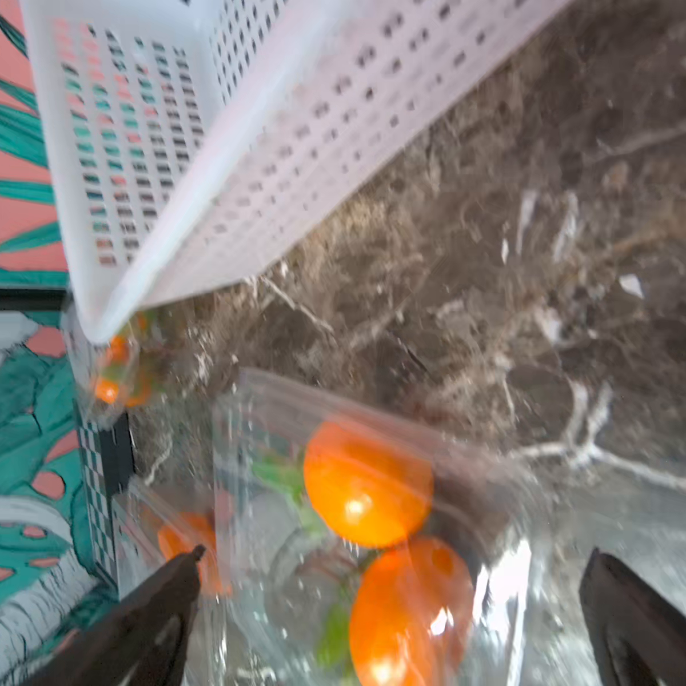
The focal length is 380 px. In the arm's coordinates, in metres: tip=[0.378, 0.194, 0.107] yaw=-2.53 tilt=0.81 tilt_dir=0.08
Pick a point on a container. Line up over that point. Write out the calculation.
Container: pixel (381, 537)
Spot straight below the gripper: (539, 464)
Gap right in the picture ≈ -0.055 m
Gap up in the picture ≈ -0.036 m
Picture right, in the arm's axes = (cos(yaw), sin(yaw)) = (cos(-2.53), sin(-2.53)) = (-0.819, -0.574)
Picture up, in the arm's axes = (-sin(yaw), cos(yaw)) = (0.574, -0.819)
Move = gap right × picture right + gap up × picture up = -0.055 × (-0.819, -0.574) + (-0.036) × (0.574, -0.819) = (0.024, 0.061) m
Target = tip + move = (0.378, 0.194) + (0.024, 0.061) = (0.402, 0.255) m
Distance to move = √(0.024² + 0.061²) = 0.066 m
Lined up before the move (within 0.02 m)? 0.066 ≥ 0.02, so no
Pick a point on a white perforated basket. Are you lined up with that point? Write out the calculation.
White perforated basket: pixel (240, 115)
Spot straight below the gripper: (539, 464)
Gap right in the picture ≈ -0.035 m
Gap up in the picture ≈ 0.105 m
Picture right, in the arm's axes = (cos(yaw), sin(yaw)) = (cos(-2.53), sin(-2.53)) = (-0.819, -0.574)
Picture up, in the arm's axes = (-sin(yaw), cos(yaw)) = (0.574, -0.819)
Move = gap right × picture right + gap up × picture up = -0.035 × (-0.819, -0.574) + 0.105 × (0.574, -0.819) = (0.089, -0.066) m
Target = tip + move = (0.378, 0.194) + (0.089, -0.066) = (0.467, 0.128) m
Distance to move = √(0.089² + (-0.066)²) = 0.111 m
Lined up (within 0.02 m)? 0.111 ≥ 0.02, so no
